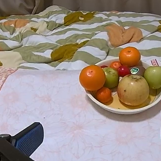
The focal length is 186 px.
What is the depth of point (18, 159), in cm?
6.8
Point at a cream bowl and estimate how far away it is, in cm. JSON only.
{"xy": [137, 110], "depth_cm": 37.8}
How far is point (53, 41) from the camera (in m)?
1.025
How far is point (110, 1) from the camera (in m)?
1.461
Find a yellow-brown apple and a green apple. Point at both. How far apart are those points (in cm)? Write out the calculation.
Yellow-brown apple: at (133, 89), depth ~ 39.1 cm
Green apple: at (155, 76), depth ~ 41.4 cm
Gap across the image ~ 6.3 cm
Depth gap = 41.4 - 39.1 = 2.3 cm
Total distance = sqrt(gap across the image**2 + depth gap**2) = sqrt(6.3**2 + 2.3**2) = 6.7 cm
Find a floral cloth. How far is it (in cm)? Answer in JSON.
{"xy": [69, 116], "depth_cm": 41.0}
